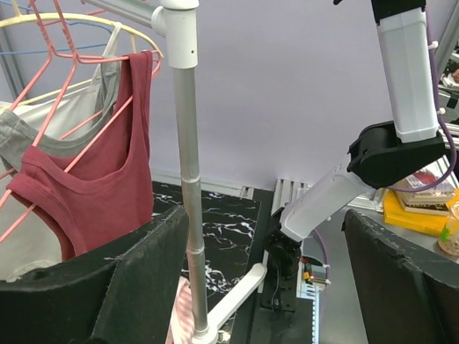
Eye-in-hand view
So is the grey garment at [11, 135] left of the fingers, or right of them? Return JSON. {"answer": "left"}
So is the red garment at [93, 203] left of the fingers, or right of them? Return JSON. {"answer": "left"}
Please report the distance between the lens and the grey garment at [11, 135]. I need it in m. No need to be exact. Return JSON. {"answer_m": 0.40}
